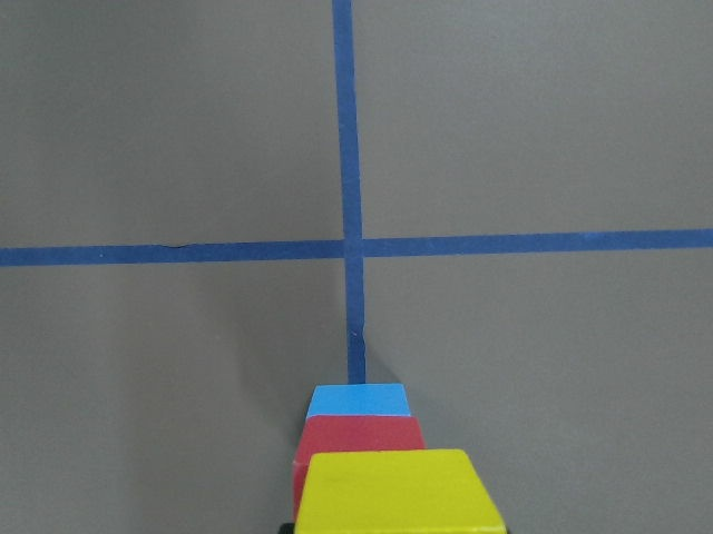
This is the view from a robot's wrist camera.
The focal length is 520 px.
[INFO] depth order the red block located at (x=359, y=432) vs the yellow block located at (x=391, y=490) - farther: the red block
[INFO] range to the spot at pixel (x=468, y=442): 286 mm
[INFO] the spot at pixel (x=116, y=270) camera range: 282 mm
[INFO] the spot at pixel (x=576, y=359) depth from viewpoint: 281 mm
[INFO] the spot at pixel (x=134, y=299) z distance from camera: 283 mm
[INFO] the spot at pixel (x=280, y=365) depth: 284 mm
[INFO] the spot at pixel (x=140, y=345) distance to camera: 285 mm
